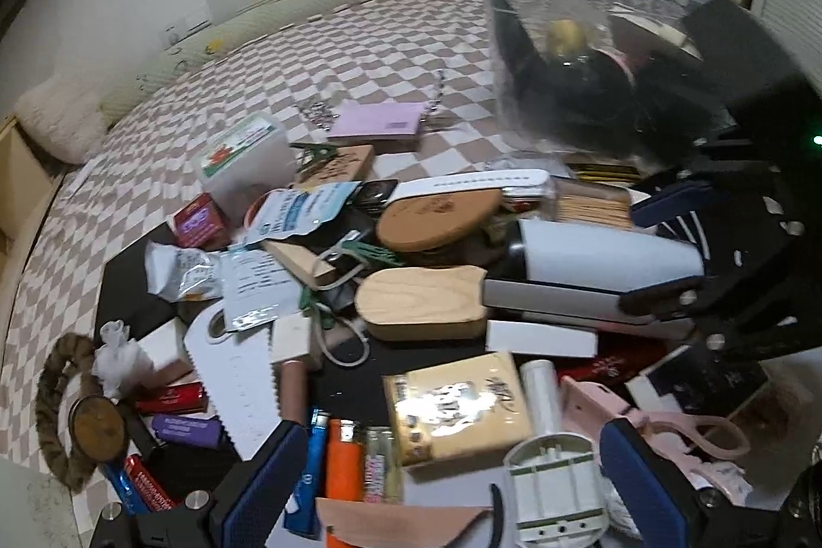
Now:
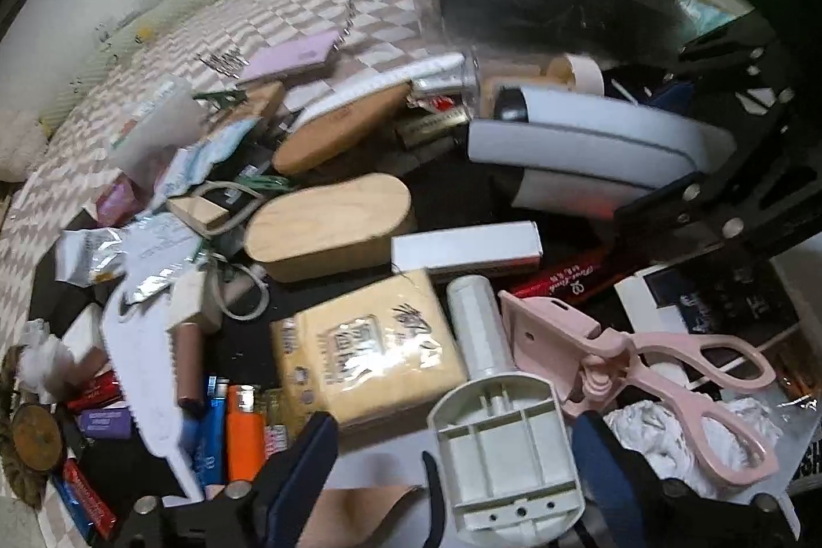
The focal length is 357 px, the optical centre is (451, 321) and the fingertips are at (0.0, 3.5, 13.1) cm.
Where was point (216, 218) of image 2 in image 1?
[323, 274]
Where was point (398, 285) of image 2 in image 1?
[490, 362]
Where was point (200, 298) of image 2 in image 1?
[308, 341]
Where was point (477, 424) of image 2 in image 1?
[537, 466]
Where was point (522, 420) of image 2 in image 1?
[569, 465]
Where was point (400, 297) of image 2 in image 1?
[492, 371]
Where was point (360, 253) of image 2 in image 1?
[456, 329]
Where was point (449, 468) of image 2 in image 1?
[512, 496]
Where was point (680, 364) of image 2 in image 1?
[679, 434]
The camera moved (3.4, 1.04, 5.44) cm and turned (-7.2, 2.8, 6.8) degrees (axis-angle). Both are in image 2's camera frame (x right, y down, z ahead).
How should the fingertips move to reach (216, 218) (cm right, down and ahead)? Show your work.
Match in image 1: (323, 274)
Lens distortion: too large to triangulate
Depth ≈ 16.8 cm
Right of the camera ≈ -13.7 cm
Down from the camera ≈ -6.0 cm
Offset = (right, down, depth) - fingertips = (-13.7, -6.0, 16.8) - (0.0, 3.5, 13.1) = (-13.7, -9.5, 3.7) cm
Between the fingers? no
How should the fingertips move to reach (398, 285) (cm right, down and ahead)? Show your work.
Match in image 1: (490, 362)
Lens distortion: small
Without the rotation = (490, 362) rotated by (7.2, -2.8, -6.8) degrees = (474, 313)
Disparity in x = 474 - 398 = 76 px
Pixels from centre = 474 - 451 = 23 px
Depth = (focal length × move right - pixels from centre × move ahead) / disparity = (357 × 3.4 - 23 × 5.44) / 76 = (1213.8 - 125.12) / 76 = 1088.68 / 76 = 14.3 cm
Right of the camera = (x - centre x) × depth / focal length = (398 - 451) × 14.3 / 357 = -2.1 cm
Down from the camera = (y - centre y) × depth / focal length = (285 - 321) × 14.3 / 357 = -1.4 cm
Offset = (right, down, depth) - fingertips = (-2.1, -1.4, 14.3) - (0.0, 3.5, 13.1) = (-2.1, -4.9, 1.2) cm
Between the fingers? no
